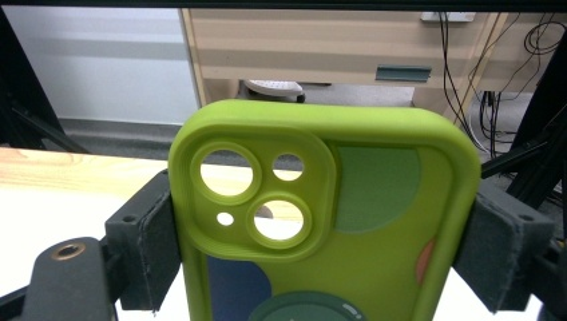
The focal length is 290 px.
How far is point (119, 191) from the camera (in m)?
0.32
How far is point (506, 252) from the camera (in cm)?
6.4
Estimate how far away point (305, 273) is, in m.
0.08
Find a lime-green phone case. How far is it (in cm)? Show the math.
Pixel: (383, 190)
Opposite edges: (175, 210), (468, 210)
Span in pixels = 468 - 175 = 293 px
Real span ≈ 7.2 cm
Depth = focal length * real span / span in pixels = 290 * 7.2 / 293 = 7.1 cm
